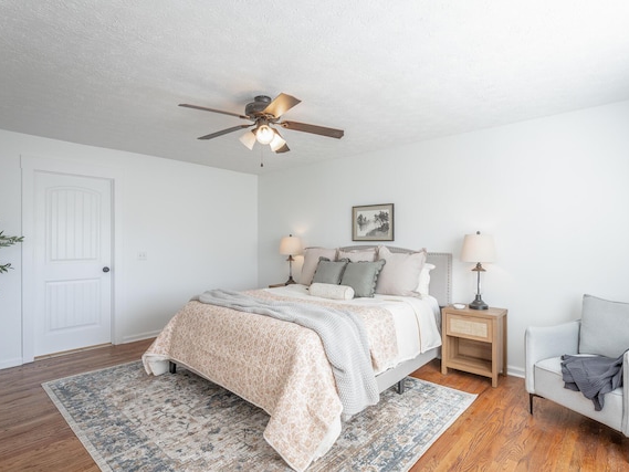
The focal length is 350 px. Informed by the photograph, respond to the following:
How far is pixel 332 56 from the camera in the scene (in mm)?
2156

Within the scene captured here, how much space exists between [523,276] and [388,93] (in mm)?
2160

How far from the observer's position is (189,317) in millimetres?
3158

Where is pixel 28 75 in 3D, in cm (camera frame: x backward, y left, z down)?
(-244, 197, -111)

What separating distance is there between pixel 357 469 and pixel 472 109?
2.87 m

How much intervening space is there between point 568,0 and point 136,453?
343 centimetres

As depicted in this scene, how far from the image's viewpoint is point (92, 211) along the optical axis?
4.33 metres

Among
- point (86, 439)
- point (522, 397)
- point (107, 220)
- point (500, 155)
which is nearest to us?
point (86, 439)

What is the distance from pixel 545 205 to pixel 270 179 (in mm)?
3971

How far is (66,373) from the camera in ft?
11.5

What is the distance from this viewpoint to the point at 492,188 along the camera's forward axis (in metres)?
3.45

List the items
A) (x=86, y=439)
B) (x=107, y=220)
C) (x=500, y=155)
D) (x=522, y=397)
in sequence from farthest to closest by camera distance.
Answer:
(x=107, y=220), (x=500, y=155), (x=522, y=397), (x=86, y=439)

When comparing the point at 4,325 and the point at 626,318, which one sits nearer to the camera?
the point at 626,318

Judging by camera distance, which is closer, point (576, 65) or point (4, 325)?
point (576, 65)

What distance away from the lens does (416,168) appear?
4.00m

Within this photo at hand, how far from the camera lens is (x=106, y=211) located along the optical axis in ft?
14.6

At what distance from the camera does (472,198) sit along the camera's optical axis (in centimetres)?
358

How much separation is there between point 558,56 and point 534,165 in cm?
129

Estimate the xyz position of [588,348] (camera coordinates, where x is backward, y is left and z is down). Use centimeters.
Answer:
(-260, -211, 87)

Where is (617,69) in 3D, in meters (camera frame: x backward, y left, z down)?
(-2.26, -2.03, -1.12)

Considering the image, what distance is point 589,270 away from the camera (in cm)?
292

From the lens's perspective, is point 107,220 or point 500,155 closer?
point 500,155

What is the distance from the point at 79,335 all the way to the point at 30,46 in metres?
3.38
